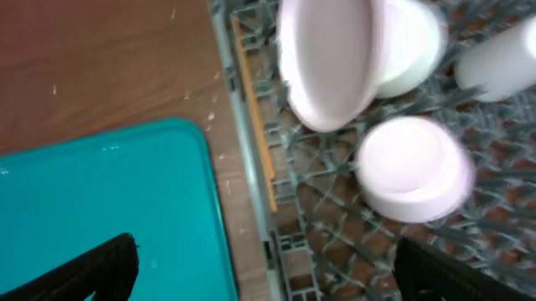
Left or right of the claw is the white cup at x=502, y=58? right
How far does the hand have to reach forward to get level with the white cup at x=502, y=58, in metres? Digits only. 0.232
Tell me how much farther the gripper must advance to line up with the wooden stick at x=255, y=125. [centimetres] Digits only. 27.1
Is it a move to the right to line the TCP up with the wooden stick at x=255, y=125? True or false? False.
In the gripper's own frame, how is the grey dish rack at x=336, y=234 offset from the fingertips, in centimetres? right by 9.2 / down by 17.9 / forward by 20.7
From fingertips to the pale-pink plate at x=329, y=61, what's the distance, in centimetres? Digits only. 24.0
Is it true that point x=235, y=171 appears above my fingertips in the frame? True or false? True.
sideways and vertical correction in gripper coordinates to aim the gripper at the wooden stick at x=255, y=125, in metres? left by 0.016 / down by 0.051
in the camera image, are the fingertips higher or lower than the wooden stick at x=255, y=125 Lower.
